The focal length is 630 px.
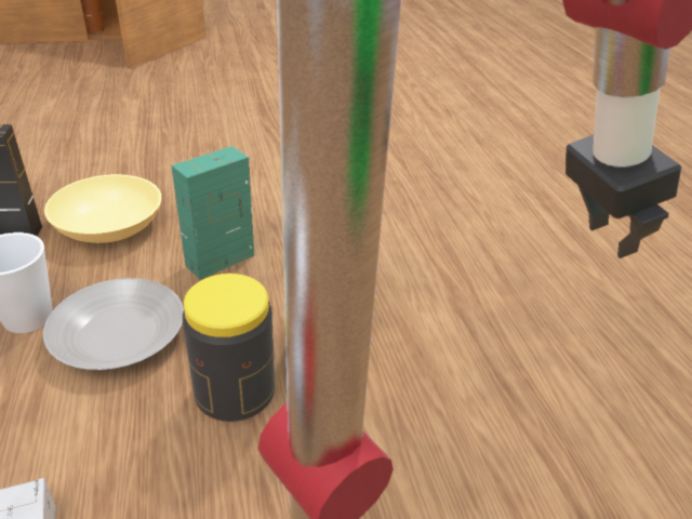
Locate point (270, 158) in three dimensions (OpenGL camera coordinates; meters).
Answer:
(-0.137, 0.185, -1.143)

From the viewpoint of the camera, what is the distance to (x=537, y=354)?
0.769 m

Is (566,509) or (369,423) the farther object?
(369,423)

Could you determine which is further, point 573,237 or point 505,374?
point 573,237

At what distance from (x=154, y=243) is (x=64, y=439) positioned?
34.6cm

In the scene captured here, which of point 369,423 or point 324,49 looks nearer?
point 324,49

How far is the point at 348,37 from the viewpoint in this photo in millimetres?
238

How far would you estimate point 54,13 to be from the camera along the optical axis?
1542mm

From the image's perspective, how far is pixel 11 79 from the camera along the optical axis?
1.383 metres

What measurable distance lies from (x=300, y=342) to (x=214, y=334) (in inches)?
10.55

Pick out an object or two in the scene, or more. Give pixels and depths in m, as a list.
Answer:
- bowl [104,208]: 0.977 m
- box [214,210]: 0.812 m
- cup [23,283]: 0.714 m
- jar [229,346]: 0.595 m

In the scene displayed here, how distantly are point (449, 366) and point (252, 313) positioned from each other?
0.884 ft

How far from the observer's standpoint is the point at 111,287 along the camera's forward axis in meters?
0.805

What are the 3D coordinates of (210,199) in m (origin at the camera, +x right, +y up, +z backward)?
(-0.173, 0.077, -0.799)

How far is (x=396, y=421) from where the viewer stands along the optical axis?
678mm

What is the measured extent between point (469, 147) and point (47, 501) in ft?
3.070

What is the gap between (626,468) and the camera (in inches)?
25.29

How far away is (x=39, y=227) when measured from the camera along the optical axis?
3.040 feet
